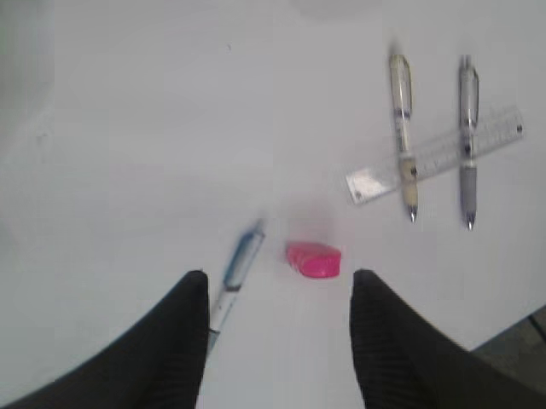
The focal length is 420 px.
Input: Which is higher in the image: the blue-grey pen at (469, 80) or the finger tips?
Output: The blue-grey pen at (469, 80) is higher in the image.
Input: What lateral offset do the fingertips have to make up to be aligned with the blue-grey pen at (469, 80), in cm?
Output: Approximately 15.2 centimetres to the right.
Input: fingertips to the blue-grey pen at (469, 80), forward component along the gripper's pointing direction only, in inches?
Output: Approximately 9.7 inches.
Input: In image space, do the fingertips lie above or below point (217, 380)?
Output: The fingertips appear above point (217, 380) in the image.
